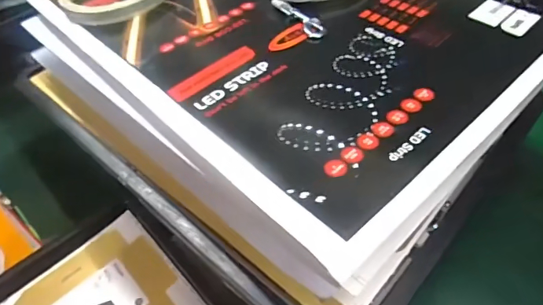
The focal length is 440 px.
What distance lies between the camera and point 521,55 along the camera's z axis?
361mm

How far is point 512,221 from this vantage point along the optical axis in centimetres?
41.1

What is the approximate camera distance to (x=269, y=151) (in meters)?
0.318

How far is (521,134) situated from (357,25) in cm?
18.3

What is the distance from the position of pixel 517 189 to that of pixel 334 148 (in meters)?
0.208

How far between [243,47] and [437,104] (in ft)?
0.577

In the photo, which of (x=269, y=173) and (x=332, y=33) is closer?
(x=269, y=173)

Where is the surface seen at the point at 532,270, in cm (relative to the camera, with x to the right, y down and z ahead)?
(22.7, 10.1, 40.4)

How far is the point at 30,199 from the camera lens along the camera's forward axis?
1440mm

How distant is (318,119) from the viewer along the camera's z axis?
337 mm

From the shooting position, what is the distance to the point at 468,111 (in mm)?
329

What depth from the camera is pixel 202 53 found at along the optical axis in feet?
1.349

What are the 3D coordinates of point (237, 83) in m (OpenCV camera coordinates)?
(-0.029, -0.059, 0.372)

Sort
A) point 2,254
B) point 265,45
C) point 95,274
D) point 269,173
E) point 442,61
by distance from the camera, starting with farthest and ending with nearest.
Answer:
point 2,254, point 95,274, point 265,45, point 442,61, point 269,173

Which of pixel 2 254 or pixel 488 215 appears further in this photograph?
pixel 2 254

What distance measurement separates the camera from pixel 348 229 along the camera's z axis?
0.884ft

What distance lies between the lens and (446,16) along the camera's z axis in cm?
40.3

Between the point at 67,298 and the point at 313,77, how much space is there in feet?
1.800

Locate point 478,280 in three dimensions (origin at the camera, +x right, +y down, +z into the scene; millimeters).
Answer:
(189, 114, 423)

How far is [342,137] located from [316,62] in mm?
93

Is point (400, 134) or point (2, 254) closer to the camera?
point (400, 134)

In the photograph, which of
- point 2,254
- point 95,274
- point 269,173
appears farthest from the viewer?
point 2,254

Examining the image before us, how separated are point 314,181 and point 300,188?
11mm
